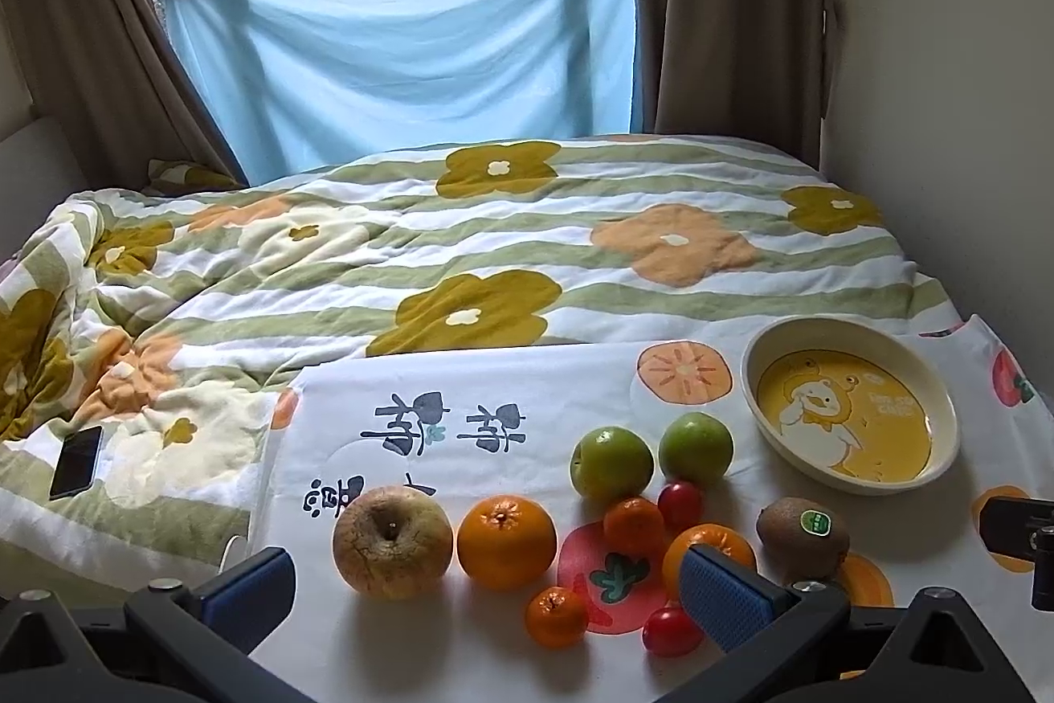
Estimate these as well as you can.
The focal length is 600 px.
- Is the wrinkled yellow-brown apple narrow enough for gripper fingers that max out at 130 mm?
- yes
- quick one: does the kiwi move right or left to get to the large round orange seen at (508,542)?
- left
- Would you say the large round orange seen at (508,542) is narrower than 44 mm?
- no
